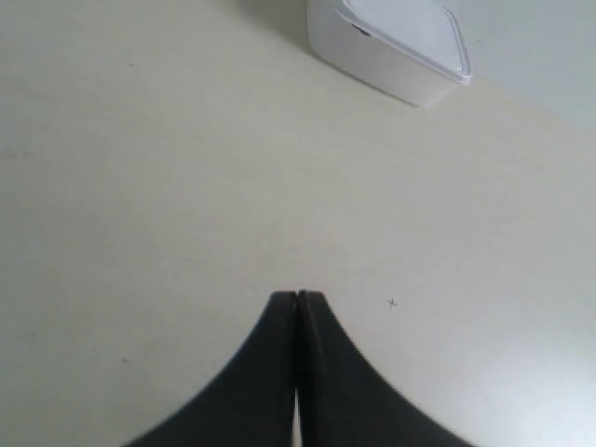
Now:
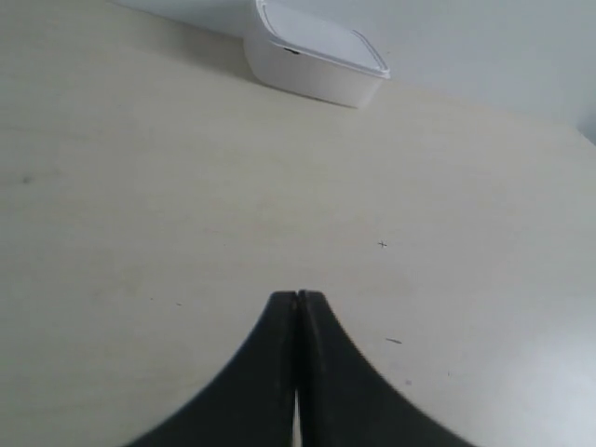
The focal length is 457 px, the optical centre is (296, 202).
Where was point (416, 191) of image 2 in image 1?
[458, 234]
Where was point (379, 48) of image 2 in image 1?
[469, 33]
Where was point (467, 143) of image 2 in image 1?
[534, 173]
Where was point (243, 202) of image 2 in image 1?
[251, 227]
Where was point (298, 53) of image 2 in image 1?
[368, 35]
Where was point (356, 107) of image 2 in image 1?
[420, 106]
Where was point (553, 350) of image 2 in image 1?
out of view
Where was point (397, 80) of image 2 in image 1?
[478, 73]
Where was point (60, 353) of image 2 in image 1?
out of view
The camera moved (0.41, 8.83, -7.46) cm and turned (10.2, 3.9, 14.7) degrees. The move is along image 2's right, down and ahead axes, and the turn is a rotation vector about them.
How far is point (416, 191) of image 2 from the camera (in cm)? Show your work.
In image 1: (458, 234)
Lens distortion: small
Corrected for the turn = (458, 234) rotated by (-10.2, -3.9, -14.7) degrees = (440, 276)
Disparity in y = 276 − 191 = 85 px
Pixels from centre = 276 − 202 = 74 px
Depth = (focal length × move down − pixels from centre × move ahead) ÷ disparity = (457 × 8.83 − 74 × (-7.46)) ÷ 85 = (4035.31 − (-552.04)) ÷ 85 = 4587.35 ÷ 85 = 54.0 cm
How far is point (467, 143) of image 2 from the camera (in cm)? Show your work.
In image 1: (534, 173)
Lens distortion: small
Corrected for the turn = (534, 173) rotated by (-10.2, -3.9, -14.7) degrees = (490, 200)
Disparity in y = 200 − 143 = 57 px
Pixels from centre = 200 − 202 = -2 px
Depth = (focal length × move down − pixels from centre × move ahead) ÷ disparity = (457 × 8.83 − (-2) × (-7.46)) ÷ 57 = (4035.31 − 14.92) ÷ 57 = 4020.39 ÷ 57 = 70.5 cm
